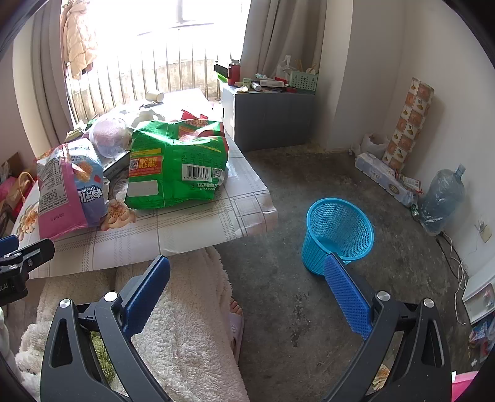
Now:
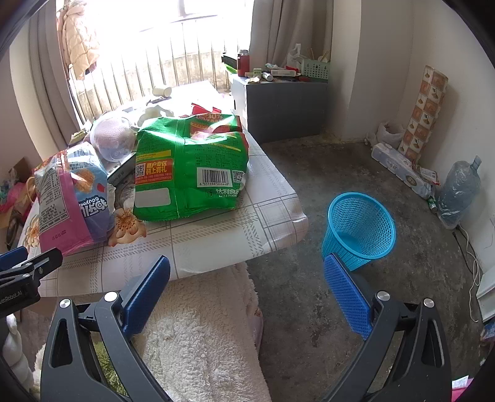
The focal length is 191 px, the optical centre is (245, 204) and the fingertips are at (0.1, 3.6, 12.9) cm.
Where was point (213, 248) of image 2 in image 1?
[192, 232]
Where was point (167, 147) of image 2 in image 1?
[158, 146]
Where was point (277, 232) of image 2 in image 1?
[248, 221]
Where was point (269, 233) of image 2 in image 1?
[242, 222]
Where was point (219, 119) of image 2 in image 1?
[205, 125]
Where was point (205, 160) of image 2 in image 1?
[190, 158]
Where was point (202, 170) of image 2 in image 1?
[186, 166]
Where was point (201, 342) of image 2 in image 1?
[171, 316]
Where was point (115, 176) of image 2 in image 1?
[110, 170]
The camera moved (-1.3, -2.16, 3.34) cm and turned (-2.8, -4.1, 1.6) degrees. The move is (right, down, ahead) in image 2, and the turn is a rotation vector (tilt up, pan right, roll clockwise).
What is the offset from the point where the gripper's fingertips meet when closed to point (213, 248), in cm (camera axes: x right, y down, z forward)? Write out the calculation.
Same point in image 1: (192, 232)
Lens distortion: small
With the camera's turn undone = (192, 232) rotated by (2.8, 4.1, -1.6) degrees = (207, 223)
Shift in y = 223 - 248 = -25 px
Pixels from centre = 223 - 204 = 19 px
Depth = (focal length · move down - pixels from centre · move ahead) / shift = (191 · (-2.16) - 19 · 3.34) / (-25) = (-412.56 - 63.46) / (-25) = -476.02 / (-25) = 19.0 cm
Right of the camera ≈ -3.4 cm
Down from the camera ≈ 4.5 cm
From the fingertips = (right, down, depth) - fingertips = (-3.4, 4.5, 19.0) - (0.1, 3.6, 12.9) = (-3.5, 0.9, 6.1) cm
If I closed now, would that point be between the fingertips? no
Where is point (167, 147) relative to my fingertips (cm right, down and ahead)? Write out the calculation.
Same point in image 1: (158, 146)
Lens distortion: too large to triangulate
Depth by eye ≈ 21.0 cm
Right of the camera ≈ -9.4 cm
Down from the camera ≈ -6.9 cm
From the fingertips = (right, down, depth) - fingertips = (-9.4, -6.9, 21.0) - (0.1, 3.6, 12.9) = (-9.5, -10.5, 8.1) cm
If I closed now, would that point be between the fingertips? no
